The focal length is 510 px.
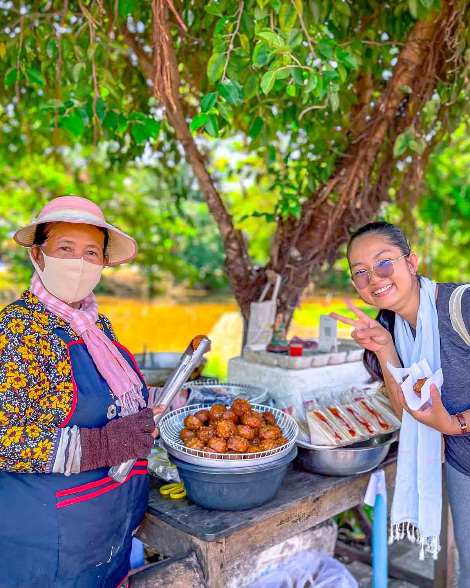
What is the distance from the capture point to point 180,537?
5.44 feet

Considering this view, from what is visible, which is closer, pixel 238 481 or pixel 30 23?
pixel 238 481

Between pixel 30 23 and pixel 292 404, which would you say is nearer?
pixel 292 404

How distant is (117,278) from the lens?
19984 millimetres

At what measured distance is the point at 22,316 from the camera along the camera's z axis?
58.8 inches

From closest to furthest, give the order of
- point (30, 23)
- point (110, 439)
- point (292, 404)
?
point (110, 439)
point (292, 404)
point (30, 23)

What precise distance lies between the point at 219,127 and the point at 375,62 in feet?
4.17

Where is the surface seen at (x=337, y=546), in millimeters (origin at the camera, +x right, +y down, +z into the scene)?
(648, 1596, 3221)

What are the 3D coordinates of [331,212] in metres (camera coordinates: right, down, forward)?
(0.59, -0.49, 3.08)

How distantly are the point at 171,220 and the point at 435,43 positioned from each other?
2951 mm

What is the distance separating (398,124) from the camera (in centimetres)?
306

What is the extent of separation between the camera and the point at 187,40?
3.16m

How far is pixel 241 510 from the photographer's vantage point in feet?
5.68

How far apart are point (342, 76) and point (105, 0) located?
150 cm

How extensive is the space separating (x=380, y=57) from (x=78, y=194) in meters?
3.04

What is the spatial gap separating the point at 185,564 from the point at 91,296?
3.07ft

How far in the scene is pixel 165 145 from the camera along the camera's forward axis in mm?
4234

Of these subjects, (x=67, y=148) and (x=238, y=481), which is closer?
(x=238, y=481)

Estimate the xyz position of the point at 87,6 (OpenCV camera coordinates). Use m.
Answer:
(-0.89, -1.74, 3.08)

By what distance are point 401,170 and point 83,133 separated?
2197mm

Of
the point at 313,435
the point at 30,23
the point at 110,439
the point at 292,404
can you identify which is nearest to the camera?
the point at 110,439

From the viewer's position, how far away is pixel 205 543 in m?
1.56

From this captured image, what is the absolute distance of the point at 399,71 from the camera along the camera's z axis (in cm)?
287
